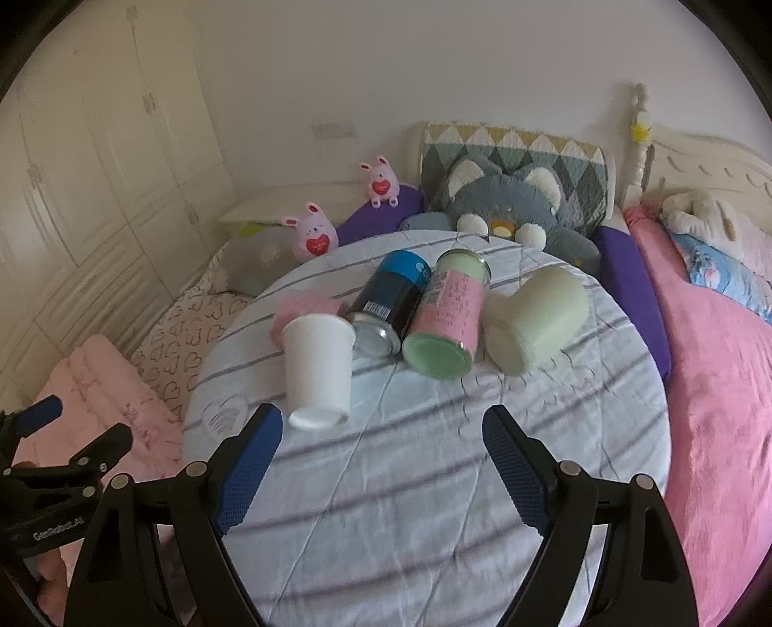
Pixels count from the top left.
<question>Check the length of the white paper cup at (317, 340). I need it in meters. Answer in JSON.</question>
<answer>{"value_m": 0.100}</answer>
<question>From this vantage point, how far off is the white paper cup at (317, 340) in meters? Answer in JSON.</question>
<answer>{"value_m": 0.249}</answer>
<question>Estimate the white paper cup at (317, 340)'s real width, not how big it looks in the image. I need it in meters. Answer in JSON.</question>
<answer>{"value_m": 0.057}</answer>
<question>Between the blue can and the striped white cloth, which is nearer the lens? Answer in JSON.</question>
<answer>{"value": "striped white cloth"}</answer>
